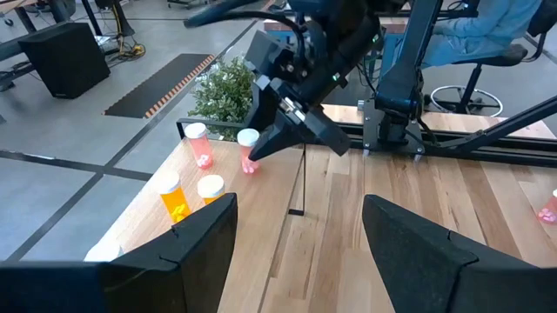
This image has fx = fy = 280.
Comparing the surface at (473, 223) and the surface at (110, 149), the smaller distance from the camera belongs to the surface at (473, 223).
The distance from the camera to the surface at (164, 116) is 8.0 feet.
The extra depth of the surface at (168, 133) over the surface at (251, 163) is 6.1 feet.
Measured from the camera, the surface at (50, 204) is 5.6 feet away.
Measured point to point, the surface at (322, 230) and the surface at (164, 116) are 7.5 feet apart.
